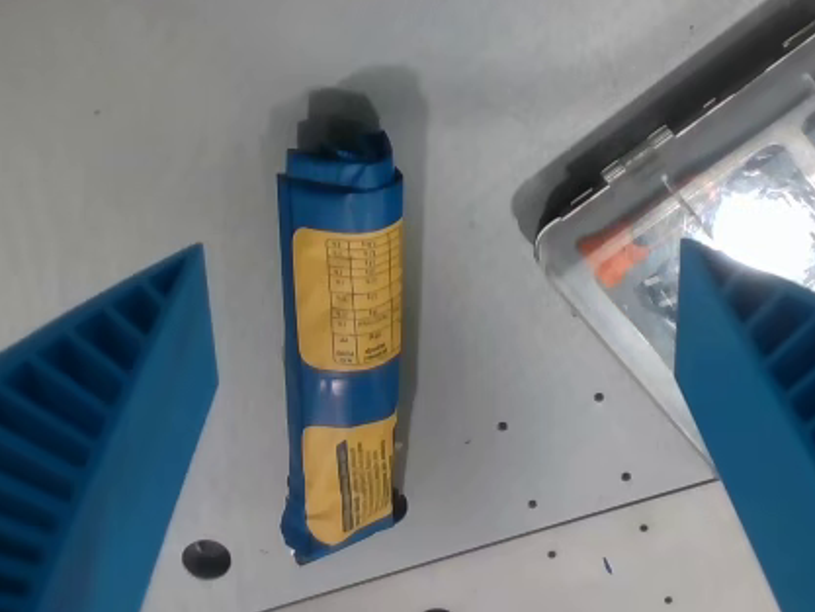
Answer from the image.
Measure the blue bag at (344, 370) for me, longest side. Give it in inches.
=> 5.8 inches
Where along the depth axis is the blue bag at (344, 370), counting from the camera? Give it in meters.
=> 0.379 meters
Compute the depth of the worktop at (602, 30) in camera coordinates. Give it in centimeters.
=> 36.3 centimeters
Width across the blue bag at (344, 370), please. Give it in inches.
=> 1.5 inches
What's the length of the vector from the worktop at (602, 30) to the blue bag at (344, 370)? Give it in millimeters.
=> 134 millimeters
